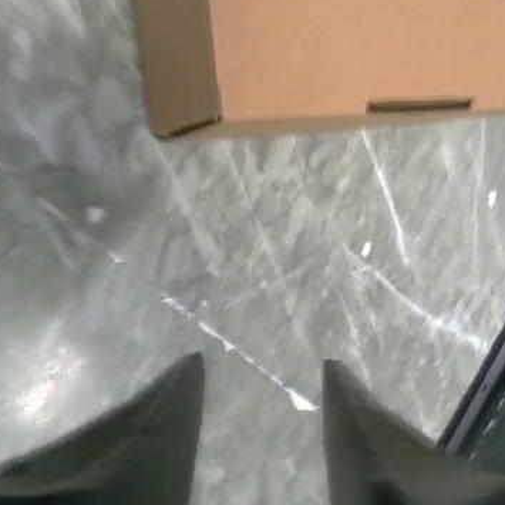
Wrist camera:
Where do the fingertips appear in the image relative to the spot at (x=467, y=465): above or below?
above
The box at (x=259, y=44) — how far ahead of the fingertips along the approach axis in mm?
93
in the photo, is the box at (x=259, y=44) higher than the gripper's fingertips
yes
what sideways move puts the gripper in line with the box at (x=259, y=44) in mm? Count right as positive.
-3
